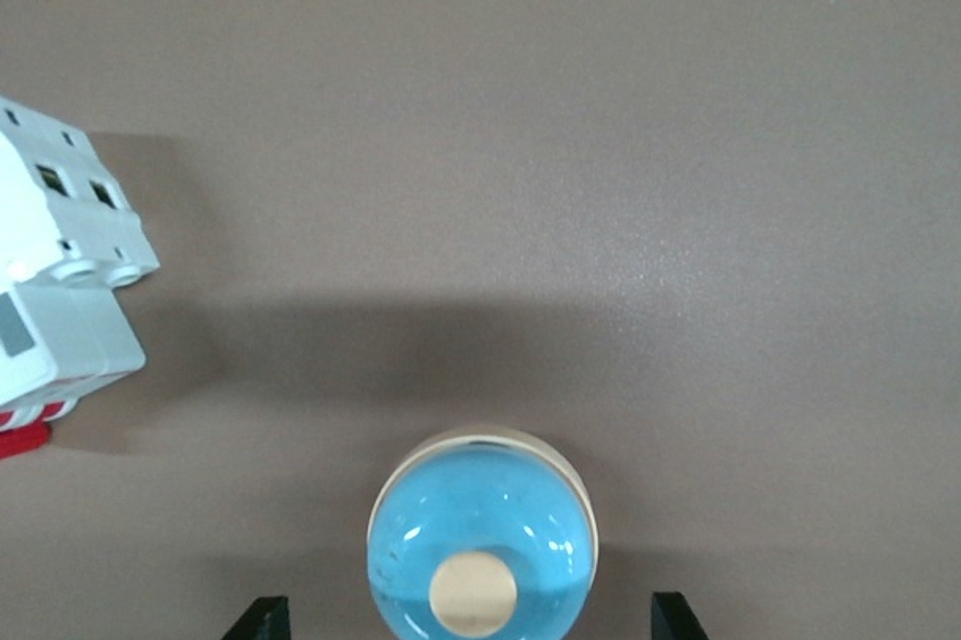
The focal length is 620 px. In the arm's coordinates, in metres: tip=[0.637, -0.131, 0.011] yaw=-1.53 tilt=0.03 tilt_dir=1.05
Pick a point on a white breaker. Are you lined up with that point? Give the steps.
White breaker: pixel (75, 244)
Spot straight below the gripper: (470, 605)
Gap right in the image ≈ -0.090 m
Gap up in the image ≈ 0.095 m
Image right, in the arm's axes = (cos(yaw), sin(yaw)) = (cos(-1.53), sin(-1.53)) = (0.041, -0.999)
Image up, in the arm's axes = (-sin(yaw), cos(yaw)) = (0.999, 0.041)
Move = gap right × image right + gap up × image up = -0.090 × (0.041, -0.999) + 0.095 × (0.999, 0.041) = (0.091, 0.094) m
Goal = tip + move = (0.637, -0.131) + (0.091, 0.094) = (0.728, -0.037) m
Length of the move = √(0.091² + 0.094²) = 0.131 m
Lined up (within 0.02 m)? 0.131 ≥ 0.02, so no
